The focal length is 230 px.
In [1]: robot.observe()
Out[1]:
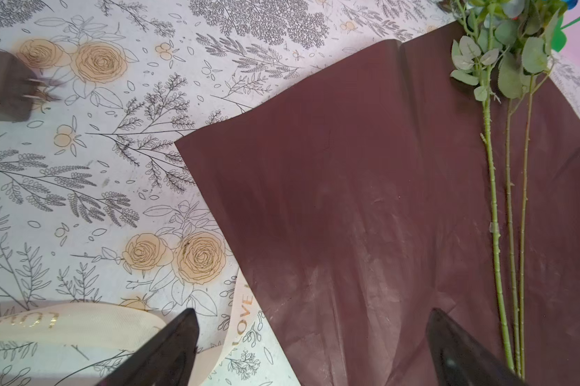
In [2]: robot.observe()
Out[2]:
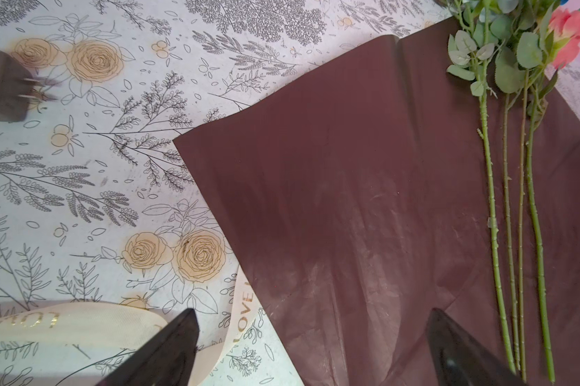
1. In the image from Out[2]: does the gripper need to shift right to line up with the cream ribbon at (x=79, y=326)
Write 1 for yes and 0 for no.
0
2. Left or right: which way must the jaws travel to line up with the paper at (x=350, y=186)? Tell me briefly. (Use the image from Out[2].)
Right, as far as I can tell.
